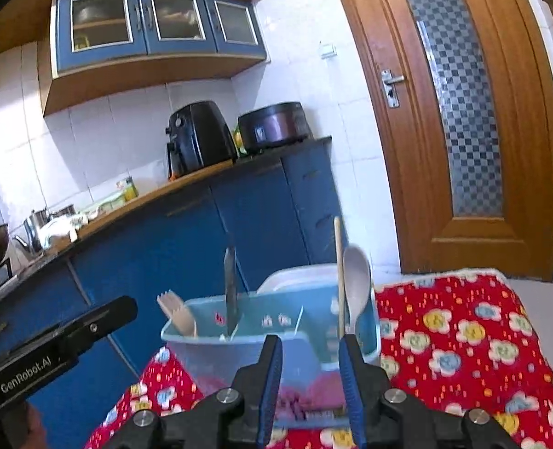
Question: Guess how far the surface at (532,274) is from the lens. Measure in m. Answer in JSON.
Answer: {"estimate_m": 0.941}

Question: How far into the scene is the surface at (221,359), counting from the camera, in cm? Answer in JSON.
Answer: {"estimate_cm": 21.1}

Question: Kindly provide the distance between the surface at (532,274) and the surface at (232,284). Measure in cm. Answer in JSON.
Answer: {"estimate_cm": 145.7}

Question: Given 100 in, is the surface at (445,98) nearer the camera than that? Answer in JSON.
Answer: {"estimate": true}

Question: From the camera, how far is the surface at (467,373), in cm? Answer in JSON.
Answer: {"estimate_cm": 21.9}

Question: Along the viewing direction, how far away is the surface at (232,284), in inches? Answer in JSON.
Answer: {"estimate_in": 10.0}

